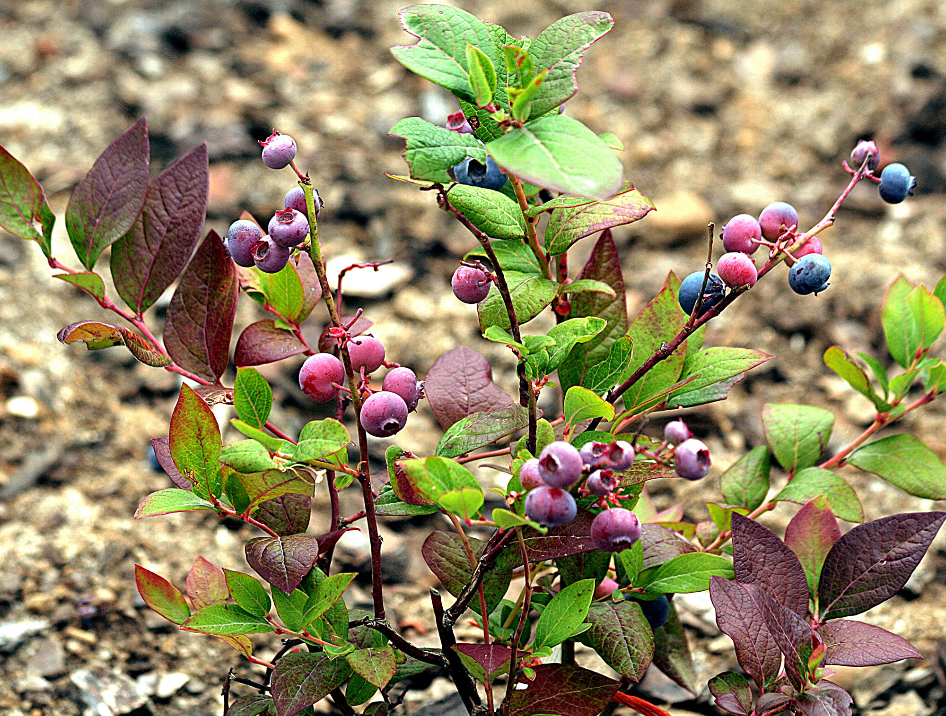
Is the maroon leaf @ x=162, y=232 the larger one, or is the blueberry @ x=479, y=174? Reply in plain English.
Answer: The maroon leaf is bigger in reality.
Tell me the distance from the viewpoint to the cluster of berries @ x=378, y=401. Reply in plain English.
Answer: Depth: 25.6 centimetres.
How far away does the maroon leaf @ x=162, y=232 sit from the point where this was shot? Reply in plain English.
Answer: The camera is 29.1 centimetres from the maroon leaf @ x=162, y=232.
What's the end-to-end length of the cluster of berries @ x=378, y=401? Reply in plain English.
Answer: 2.4 centimetres.
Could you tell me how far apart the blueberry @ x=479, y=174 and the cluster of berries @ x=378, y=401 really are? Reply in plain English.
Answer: That's roughly 6.0 centimetres.
